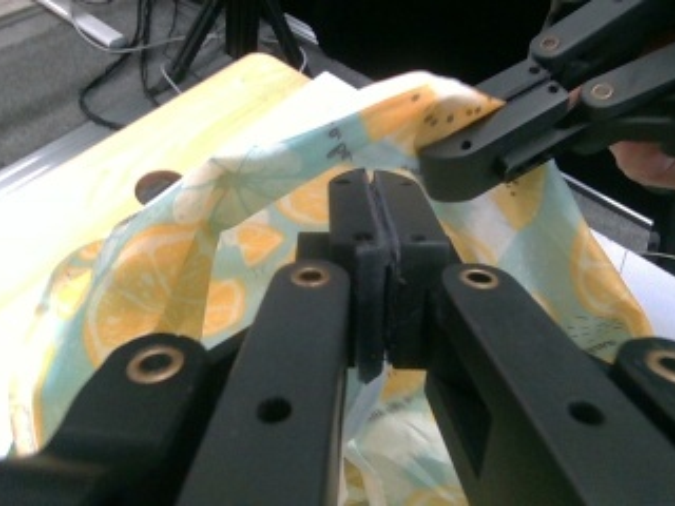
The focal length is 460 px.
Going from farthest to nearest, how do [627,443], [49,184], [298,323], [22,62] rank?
[22,62] > [49,184] > [298,323] > [627,443]

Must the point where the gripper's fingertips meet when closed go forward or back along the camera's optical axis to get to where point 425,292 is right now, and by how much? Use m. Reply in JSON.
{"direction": "back", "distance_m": 0.025}

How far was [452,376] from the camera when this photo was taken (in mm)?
78

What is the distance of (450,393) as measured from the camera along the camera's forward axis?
8.0cm

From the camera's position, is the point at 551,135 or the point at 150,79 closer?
the point at 551,135

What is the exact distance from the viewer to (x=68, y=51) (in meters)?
1.369

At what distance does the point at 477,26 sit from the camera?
1.175 meters

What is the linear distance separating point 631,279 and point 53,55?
5.146 feet

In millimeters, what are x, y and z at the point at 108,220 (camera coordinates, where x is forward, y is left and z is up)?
(395, 198, 28)

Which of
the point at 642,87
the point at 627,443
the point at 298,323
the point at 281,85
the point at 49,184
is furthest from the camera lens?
the point at 281,85

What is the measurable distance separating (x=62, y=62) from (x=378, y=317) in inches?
63.26

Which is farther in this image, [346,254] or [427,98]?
[427,98]

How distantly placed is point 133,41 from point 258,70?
1146 mm

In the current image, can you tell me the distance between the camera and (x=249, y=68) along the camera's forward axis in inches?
21.69

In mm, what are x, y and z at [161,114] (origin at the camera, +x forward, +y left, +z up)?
(480, 186, 146)

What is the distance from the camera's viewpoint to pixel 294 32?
1.552 meters

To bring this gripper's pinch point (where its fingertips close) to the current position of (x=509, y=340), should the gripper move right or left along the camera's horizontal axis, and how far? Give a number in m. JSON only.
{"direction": "right", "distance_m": 0.019}

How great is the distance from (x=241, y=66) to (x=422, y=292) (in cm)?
53.7

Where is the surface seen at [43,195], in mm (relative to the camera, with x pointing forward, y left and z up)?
(396, 256, 51)

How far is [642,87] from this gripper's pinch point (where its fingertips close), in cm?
8.5

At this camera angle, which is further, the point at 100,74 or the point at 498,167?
the point at 100,74

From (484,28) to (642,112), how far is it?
47.76 inches

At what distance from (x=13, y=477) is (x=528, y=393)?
54 mm

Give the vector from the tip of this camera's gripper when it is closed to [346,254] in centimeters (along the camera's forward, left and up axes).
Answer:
(-2.4, 0.3, -0.5)

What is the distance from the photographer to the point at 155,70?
55.19 inches

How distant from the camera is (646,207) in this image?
1.343 meters

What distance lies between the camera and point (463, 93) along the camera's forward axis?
12.3 cm
